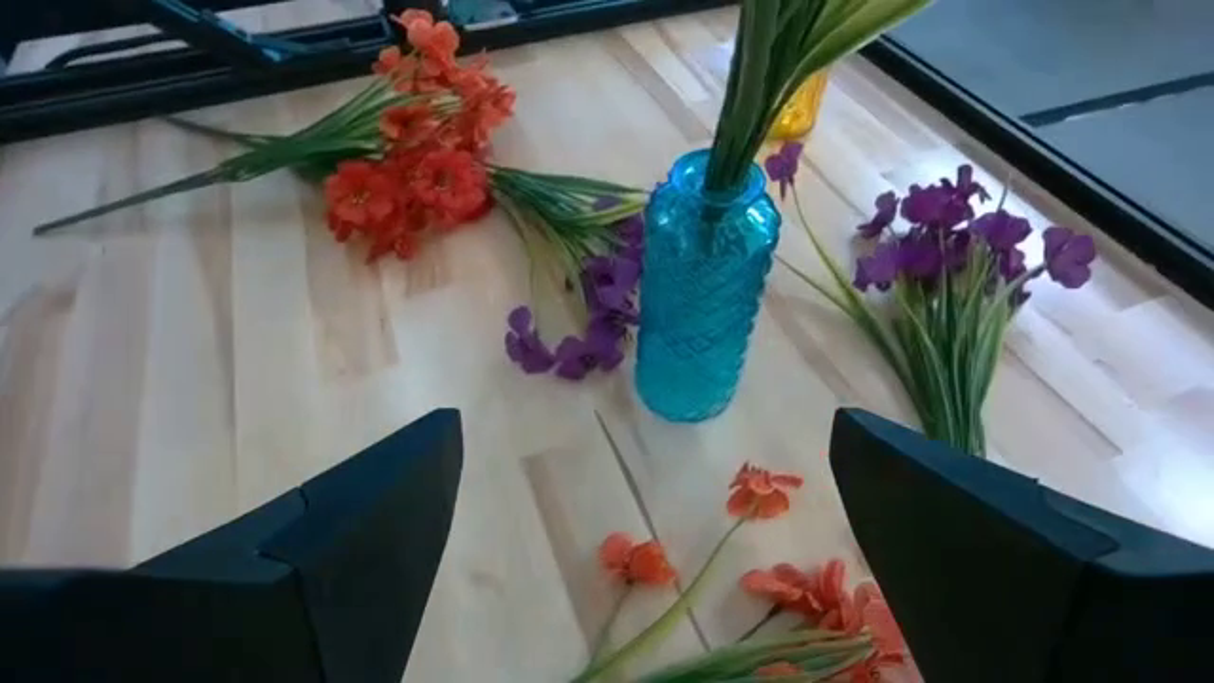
[request] Suppose a depth sensor read the yellow vase as exactly as far away as the red flower near 761,496, and the reading for the red flower near 761,496 was accurate. Was the reading for the yellow vase too high or too low?
[reply] Too low
[request] Suppose two grippers wait at opposite side edges of the image. Which one, left or right, has the longer reach to the yellow vase?
[reply] Left
[request] If this photo were printed as a transparency, would the yellow vase appear on the right or left when viewed face-up?
[reply] Right
[request] After rotating the image 180 degrees, would the yellow vase be shown lower than the red flower near 761,496?
[reply] Yes
[request] If a divider is placed between the red flower near 761,496 and the purple blossom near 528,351, on which side of it in the image does the purple blossom end up, left or right?
[reply] Left
[request] If the lens is focused on the red flower near 761,496, should I tell the photographer to turn the focus farther or nearer to sharpen the yellow vase?
[reply] Farther
